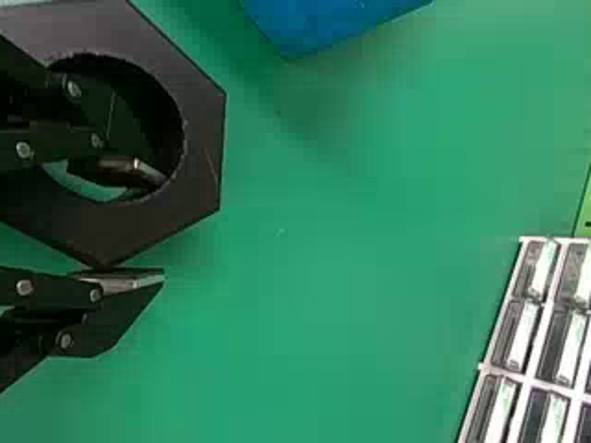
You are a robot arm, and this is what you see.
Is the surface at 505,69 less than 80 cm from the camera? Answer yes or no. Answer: yes
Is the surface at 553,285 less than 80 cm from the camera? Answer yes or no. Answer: yes
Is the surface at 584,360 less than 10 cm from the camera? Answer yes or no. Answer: no
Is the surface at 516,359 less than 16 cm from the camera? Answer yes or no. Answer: no
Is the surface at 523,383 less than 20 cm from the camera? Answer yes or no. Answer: no
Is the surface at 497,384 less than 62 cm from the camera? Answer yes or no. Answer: yes
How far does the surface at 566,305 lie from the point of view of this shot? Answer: about 37.8 cm
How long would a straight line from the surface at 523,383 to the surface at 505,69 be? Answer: about 31.0 cm
